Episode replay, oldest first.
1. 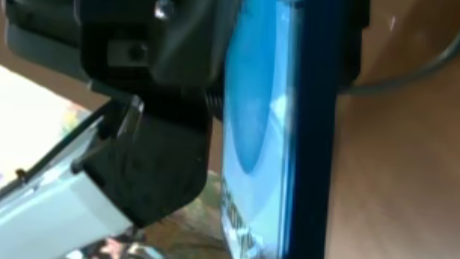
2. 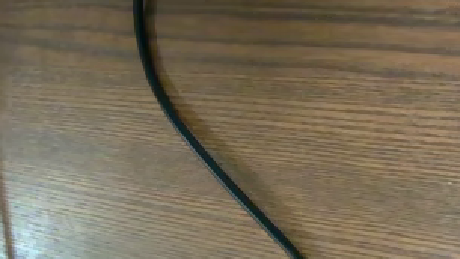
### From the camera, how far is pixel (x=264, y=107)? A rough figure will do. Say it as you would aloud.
twenty-one centimetres

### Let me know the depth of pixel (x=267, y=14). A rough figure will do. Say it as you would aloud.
twenty centimetres

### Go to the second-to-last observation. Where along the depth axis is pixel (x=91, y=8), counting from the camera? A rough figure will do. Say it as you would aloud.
seventeen centimetres

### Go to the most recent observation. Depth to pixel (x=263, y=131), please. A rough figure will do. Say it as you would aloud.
twenty-one centimetres

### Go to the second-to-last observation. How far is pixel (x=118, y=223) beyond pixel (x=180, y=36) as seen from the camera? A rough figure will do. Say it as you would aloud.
fifteen centimetres

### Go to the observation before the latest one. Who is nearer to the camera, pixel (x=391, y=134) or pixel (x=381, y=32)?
pixel (x=391, y=134)

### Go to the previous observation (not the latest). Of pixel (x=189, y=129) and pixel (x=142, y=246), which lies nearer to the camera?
pixel (x=189, y=129)

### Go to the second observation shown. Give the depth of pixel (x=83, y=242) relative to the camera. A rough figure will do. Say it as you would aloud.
twenty-five centimetres

